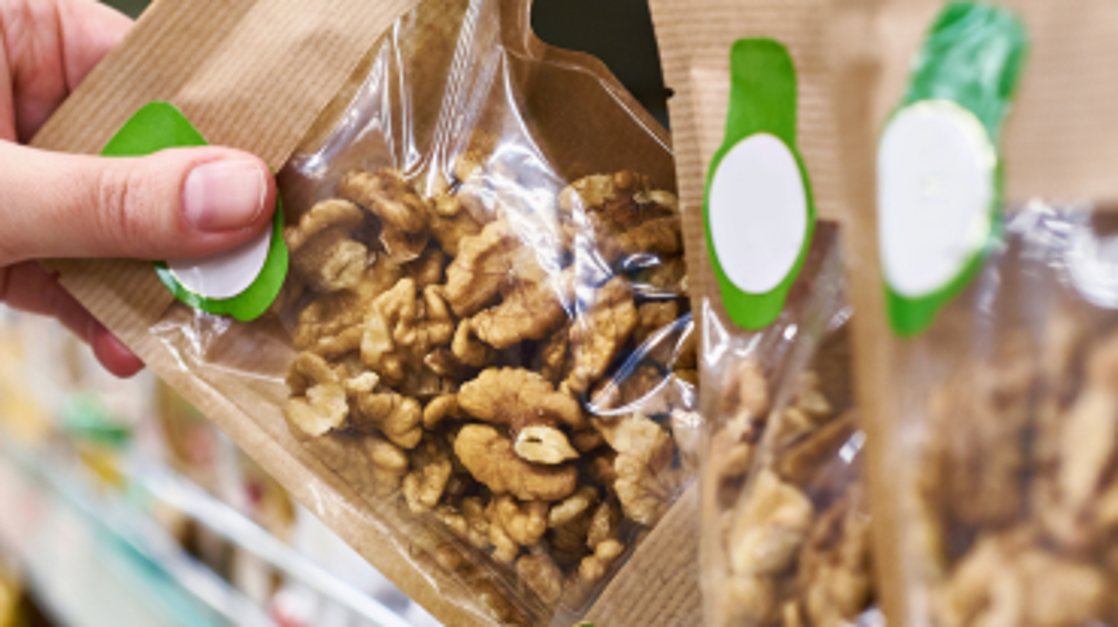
- dist the white circular label at column 931, row 195 to point column 913, row 452? Roughly is fine. Reply in plain English.
- That's roughly 0.05 meters.
- Camera distance of the green sticker at column 946, row 162? Roughly is fine. Reply in plain English.
- The depth is 0.25 meters.
- Estimate the distance between the camera and the white circular label at column 931, row 195. Roughly is fine. Reply in plain English.
- It's roughly 0.25 meters from the lens.
- How far from the camera would you say point column 816, row 486 is? Roughly is fine. Reply in plain English.
- Approximately 0.30 meters.
- What's the distance to point column 913, row 452 from the camera position? Roughly is fine. Reply in plain English.
- Roughly 0.26 meters from the viewpoint.
- depth from camera for point column 919, row 186
Roughly is fine. Reply in plain English.
- Close to 0.25 meters.
